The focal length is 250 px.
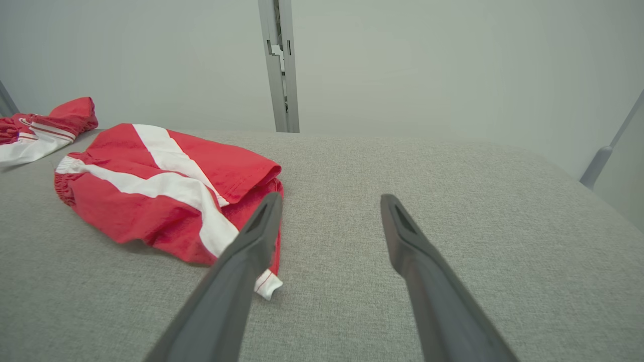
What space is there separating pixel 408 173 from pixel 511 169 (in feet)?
0.531

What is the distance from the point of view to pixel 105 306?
7.48 inches

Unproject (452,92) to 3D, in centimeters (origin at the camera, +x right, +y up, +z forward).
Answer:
(36.6, 24.1, 68.9)

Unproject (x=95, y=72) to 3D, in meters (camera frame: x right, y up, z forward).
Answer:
(-0.711, 0.333, 0.751)

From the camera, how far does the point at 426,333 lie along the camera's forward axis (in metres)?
0.064

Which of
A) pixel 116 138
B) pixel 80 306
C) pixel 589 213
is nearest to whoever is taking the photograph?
pixel 80 306

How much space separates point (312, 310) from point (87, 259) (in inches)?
8.57

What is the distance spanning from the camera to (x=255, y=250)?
8.1 cm

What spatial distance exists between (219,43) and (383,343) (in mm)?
774

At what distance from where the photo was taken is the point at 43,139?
0.416 meters

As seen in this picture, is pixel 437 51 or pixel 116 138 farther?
pixel 437 51

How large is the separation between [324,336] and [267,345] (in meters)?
0.039

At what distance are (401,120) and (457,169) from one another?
0.432 metres

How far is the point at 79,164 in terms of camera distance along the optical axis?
26.6 cm

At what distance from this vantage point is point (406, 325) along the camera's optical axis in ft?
0.576

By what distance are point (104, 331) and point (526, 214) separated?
15.92 inches

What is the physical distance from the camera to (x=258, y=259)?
8.2 centimetres

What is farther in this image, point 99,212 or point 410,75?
point 410,75

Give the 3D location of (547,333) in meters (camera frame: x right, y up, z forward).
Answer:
(0.160, -0.110, 0.168)

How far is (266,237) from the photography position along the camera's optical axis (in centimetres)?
8.6

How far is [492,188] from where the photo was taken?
12.21 inches

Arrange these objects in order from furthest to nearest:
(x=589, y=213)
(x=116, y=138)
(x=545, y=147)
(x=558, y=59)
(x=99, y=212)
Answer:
(x=545, y=147)
(x=558, y=59)
(x=116, y=138)
(x=589, y=213)
(x=99, y=212)

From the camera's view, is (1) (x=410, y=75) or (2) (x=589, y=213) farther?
(1) (x=410, y=75)
